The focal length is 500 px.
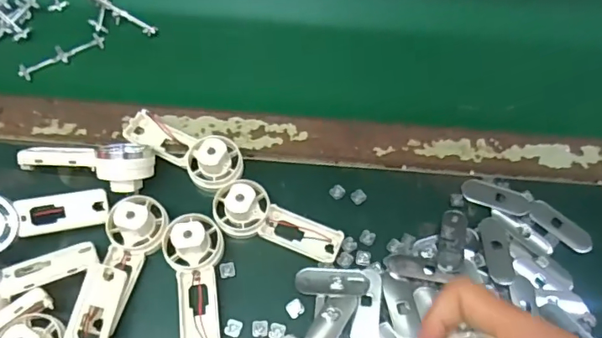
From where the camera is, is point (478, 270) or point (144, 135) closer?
point (478, 270)

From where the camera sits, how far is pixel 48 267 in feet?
1.061

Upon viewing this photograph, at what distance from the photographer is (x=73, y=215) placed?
0.346 metres

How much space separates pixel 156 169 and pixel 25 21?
0.201 m

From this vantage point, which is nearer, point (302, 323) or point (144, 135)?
point (302, 323)

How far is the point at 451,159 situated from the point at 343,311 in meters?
0.150

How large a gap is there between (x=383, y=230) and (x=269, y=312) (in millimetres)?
100

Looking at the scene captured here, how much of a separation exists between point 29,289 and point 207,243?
0.362ft

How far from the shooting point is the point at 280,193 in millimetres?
374

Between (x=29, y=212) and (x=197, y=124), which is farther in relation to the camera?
(x=197, y=124)

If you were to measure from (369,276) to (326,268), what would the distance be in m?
0.030

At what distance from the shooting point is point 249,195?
0.341 m

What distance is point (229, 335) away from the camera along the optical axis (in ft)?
1.058

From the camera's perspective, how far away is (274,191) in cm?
37.5

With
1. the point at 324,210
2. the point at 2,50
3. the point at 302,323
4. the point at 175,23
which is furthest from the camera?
the point at 175,23

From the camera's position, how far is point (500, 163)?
390 mm

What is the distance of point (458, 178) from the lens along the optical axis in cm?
38.0

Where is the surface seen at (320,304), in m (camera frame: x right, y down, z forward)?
(0.013, 0.092, 0.333)

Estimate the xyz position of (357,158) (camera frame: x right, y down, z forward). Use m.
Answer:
(0.044, -0.008, 0.389)

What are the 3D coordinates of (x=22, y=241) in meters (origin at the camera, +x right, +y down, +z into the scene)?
(-0.185, 0.048, 0.339)

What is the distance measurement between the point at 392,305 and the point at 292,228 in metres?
0.087

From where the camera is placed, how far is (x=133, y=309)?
13.19 inches

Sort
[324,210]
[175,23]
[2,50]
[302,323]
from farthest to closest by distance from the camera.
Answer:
[175,23]
[2,50]
[324,210]
[302,323]
